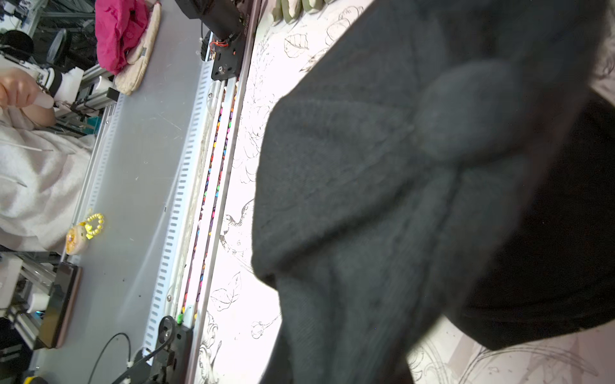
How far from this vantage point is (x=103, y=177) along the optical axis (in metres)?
0.583

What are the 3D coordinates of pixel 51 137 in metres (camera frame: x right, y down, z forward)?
(-0.838, -0.158, 0.719)

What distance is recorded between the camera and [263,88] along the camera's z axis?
1.207ft

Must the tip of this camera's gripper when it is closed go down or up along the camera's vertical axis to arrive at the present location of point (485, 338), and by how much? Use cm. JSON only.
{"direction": "down", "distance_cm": 6.4}

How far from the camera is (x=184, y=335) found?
32.9cm

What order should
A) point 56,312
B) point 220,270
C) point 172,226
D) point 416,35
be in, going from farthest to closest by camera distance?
point 56,312
point 172,226
point 220,270
point 416,35

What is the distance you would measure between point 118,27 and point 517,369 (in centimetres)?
90.4

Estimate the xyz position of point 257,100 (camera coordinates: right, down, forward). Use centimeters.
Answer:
(-7.7, -14.1, 36.9)

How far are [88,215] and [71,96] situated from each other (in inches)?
19.00

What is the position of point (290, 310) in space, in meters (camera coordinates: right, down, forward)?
(-0.003, 0.032, 0.062)

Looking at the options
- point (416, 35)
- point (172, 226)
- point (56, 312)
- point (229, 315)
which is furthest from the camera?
point (56, 312)

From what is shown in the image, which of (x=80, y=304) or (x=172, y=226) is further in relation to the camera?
(x=80, y=304)

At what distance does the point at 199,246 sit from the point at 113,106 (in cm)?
59.2

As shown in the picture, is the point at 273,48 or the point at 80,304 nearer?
the point at 273,48

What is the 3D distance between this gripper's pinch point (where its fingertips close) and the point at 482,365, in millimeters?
190

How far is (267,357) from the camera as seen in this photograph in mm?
267

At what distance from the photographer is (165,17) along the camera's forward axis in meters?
0.603

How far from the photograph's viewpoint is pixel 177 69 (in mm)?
513

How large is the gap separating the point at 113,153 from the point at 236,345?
1.936 ft

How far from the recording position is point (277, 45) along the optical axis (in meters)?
0.373

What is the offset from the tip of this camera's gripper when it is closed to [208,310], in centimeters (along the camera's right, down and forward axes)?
(-14.2, 12.2, 23.1)

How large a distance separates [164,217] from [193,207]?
8.4 cm

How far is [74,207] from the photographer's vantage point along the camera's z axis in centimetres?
70.4

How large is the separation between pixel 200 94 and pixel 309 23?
0.829ft

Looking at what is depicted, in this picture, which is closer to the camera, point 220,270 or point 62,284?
point 220,270

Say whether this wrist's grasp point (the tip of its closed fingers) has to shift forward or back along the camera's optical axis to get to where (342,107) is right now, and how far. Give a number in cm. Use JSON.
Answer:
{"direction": "back", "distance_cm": 3.4}

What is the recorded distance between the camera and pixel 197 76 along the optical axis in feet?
1.536
